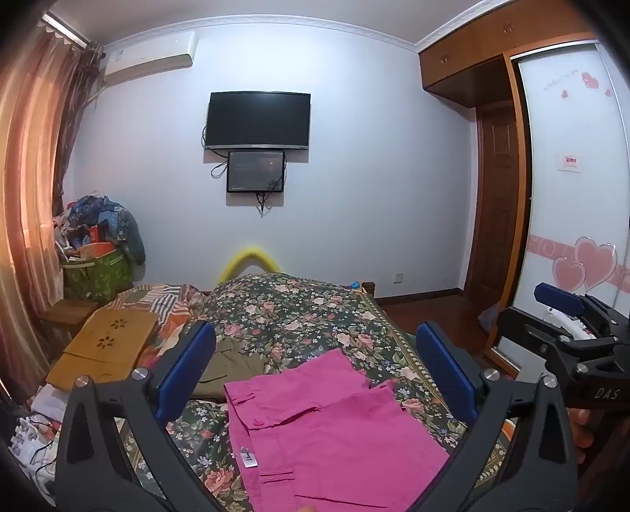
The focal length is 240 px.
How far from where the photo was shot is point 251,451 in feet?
0.91

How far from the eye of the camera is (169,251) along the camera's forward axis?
5.215 ft

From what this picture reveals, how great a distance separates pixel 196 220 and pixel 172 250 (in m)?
0.31

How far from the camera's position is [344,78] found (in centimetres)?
156.0

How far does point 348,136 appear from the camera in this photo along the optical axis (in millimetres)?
1695

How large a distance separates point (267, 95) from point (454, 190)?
6.155ft

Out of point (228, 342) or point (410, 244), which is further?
point (410, 244)

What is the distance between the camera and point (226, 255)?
1.71 m

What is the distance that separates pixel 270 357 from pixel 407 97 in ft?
7.25

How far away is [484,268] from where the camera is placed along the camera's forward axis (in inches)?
77.11

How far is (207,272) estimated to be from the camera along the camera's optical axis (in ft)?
5.58

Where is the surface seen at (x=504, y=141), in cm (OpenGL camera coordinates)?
(173.2, 103.4, -154.1)

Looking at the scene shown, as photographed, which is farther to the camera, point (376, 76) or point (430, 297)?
point (430, 297)

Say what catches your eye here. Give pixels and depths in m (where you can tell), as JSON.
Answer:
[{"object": "wooden lap tray", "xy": [106, 347]}, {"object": "wardrobe", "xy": [567, 197]}, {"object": "floral bedspread", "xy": [315, 315], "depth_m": 0.812}, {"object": "cluttered green bag", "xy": [99, 272]}]

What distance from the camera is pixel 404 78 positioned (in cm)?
165.5

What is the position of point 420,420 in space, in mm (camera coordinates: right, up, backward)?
(200, -319, -349)

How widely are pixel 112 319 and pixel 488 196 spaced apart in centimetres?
288.1
